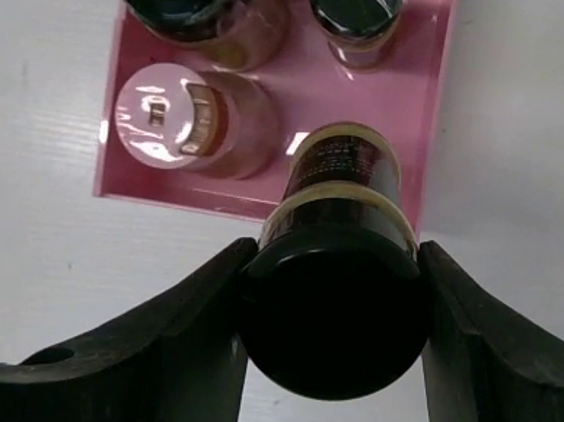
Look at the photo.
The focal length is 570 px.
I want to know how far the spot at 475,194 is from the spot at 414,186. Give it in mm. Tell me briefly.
Close to 44 mm.
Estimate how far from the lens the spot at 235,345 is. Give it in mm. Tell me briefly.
I'd say 125 mm.
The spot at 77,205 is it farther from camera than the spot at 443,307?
Yes.
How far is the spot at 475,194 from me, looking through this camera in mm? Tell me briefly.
344 mm, roughly.
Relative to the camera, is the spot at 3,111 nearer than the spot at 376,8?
No.
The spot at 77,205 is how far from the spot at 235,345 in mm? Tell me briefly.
They're about 288 mm apart.
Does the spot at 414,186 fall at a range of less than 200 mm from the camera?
No.
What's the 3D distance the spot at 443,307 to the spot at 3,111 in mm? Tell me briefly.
362 mm or so.
